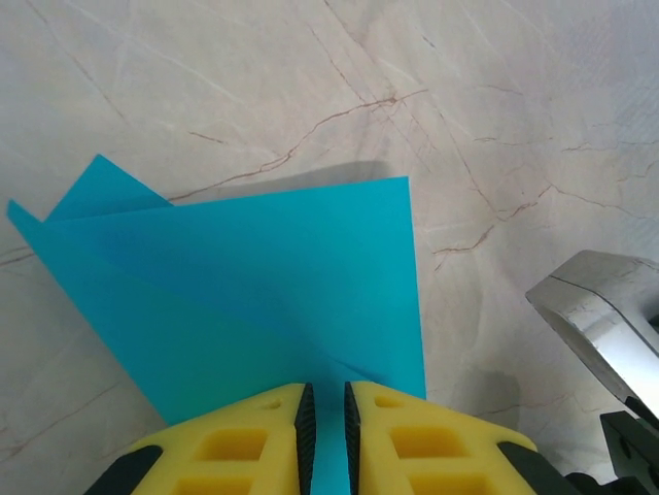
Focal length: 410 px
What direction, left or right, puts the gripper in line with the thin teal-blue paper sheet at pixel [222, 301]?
left

